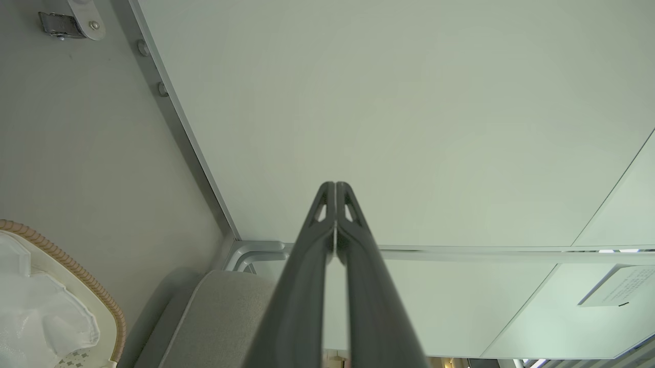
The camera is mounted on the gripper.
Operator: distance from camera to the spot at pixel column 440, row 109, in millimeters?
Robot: 536 mm from the camera.
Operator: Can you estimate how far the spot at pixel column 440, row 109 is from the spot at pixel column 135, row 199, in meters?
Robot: Roughly 0.712 m in a straight line.
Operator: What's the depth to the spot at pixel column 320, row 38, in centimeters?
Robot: About 48.3 cm.
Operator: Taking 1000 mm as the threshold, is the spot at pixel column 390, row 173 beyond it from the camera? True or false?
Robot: false
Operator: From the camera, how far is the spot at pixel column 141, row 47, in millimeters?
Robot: Its depth is about 571 mm.
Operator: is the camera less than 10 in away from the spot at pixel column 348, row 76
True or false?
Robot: false
